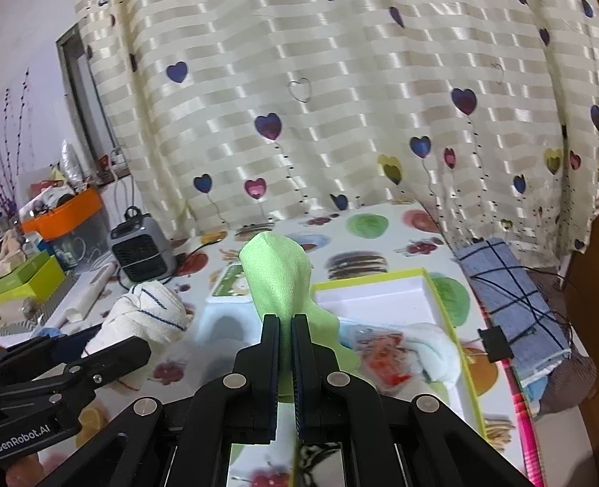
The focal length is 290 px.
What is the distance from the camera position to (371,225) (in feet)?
1.77

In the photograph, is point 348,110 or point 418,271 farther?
point 348,110

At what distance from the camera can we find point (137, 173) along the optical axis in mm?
618

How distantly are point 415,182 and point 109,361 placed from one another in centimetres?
62.1

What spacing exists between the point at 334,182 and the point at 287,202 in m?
0.12

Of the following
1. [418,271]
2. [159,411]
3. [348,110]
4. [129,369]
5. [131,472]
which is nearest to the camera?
[131,472]

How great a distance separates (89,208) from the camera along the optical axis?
68.1cm

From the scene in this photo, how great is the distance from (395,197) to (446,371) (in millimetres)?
495

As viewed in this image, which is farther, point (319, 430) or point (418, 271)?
point (418, 271)

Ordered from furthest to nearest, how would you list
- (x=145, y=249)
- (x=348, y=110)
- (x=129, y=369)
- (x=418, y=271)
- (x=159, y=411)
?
1. (x=348, y=110)
2. (x=145, y=249)
3. (x=418, y=271)
4. (x=129, y=369)
5. (x=159, y=411)

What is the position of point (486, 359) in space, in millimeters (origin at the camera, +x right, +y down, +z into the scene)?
(201, 120, 240)

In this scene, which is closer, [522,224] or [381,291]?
[381,291]

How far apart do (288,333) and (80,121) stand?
36.86 inches

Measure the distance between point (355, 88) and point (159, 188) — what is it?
1.679 feet

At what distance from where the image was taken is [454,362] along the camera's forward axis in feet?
0.72

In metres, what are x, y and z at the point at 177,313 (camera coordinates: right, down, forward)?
(-0.079, 0.045, 0.171)

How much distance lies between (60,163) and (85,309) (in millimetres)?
529

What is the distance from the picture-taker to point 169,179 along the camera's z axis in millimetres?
654

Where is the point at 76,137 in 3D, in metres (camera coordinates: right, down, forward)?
(-0.675, -0.333, 0.640)

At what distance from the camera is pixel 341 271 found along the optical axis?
0.44m

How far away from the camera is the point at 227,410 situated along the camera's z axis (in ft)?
0.22

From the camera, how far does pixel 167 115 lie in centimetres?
55.7

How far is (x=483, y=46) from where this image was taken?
0.42m
